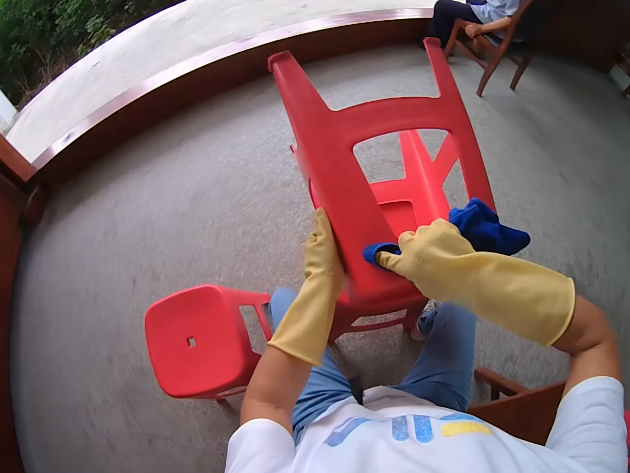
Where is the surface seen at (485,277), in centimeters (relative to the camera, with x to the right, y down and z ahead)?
(19.7, 4.7, 30.0)

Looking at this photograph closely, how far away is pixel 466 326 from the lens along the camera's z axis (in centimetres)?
67.0

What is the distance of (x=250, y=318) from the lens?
4.002ft

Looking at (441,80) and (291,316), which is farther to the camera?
(441,80)

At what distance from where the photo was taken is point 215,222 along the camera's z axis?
1.359 meters

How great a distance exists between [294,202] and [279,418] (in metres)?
1.159

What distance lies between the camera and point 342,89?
1.777 metres

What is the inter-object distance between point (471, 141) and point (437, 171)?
0.262m

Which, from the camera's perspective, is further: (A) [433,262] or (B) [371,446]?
(A) [433,262]

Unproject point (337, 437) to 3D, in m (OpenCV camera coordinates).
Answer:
(0.019, 0.208, 0.255)

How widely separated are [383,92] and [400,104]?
1.465 metres

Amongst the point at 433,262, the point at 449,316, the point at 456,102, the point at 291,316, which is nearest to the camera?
the point at 433,262

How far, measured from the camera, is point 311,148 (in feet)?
1.574

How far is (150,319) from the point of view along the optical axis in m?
0.726

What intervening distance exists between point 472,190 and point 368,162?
1024 mm

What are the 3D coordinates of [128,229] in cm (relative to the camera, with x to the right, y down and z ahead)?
(-103.2, -5.0, 140.1)

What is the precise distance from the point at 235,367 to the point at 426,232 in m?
0.590

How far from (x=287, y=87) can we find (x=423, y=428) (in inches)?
21.99

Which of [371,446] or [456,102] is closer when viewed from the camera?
[371,446]

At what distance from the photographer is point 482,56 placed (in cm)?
180.4

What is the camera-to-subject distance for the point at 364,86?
1.775m

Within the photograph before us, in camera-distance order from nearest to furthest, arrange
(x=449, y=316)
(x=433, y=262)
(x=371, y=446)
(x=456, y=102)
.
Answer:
(x=371, y=446)
(x=433, y=262)
(x=456, y=102)
(x=449, y=316)

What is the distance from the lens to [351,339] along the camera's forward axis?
3.726 ft
